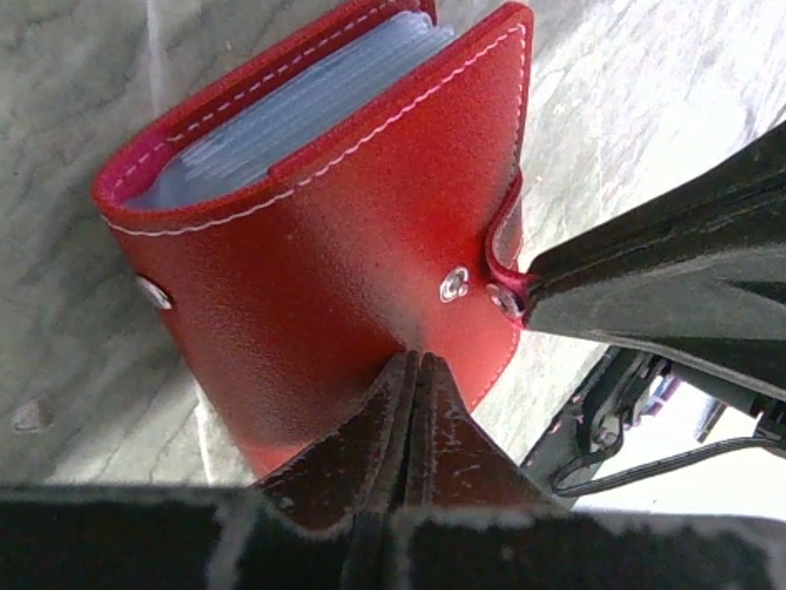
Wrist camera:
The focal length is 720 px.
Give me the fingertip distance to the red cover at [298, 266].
4.9 cm
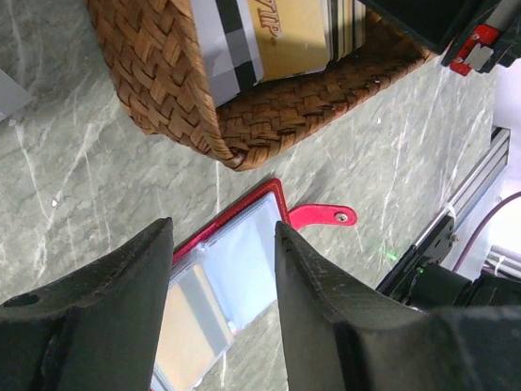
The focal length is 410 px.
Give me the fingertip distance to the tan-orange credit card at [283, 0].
13.2 cm
